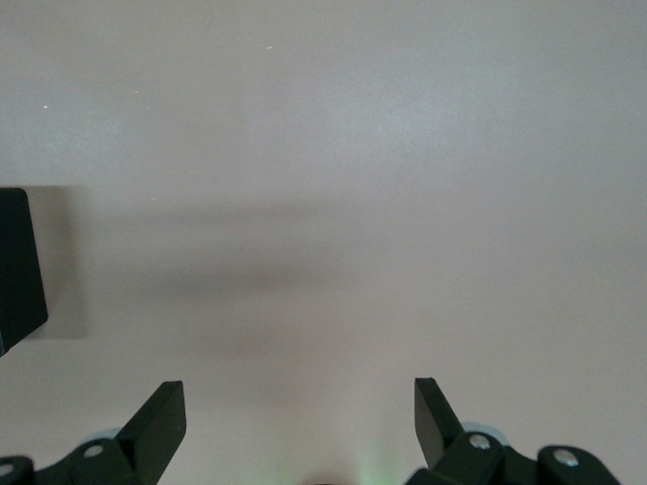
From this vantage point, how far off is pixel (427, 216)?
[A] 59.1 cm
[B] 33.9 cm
[A] 59.1 cm
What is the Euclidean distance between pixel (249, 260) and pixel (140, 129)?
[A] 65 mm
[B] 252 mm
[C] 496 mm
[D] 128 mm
[B] 252 mm
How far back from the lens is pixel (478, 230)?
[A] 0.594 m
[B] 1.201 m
[A] 0.594 m
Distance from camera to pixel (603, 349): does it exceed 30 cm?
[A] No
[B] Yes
[B] Yes
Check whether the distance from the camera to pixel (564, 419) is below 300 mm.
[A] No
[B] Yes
[A] No
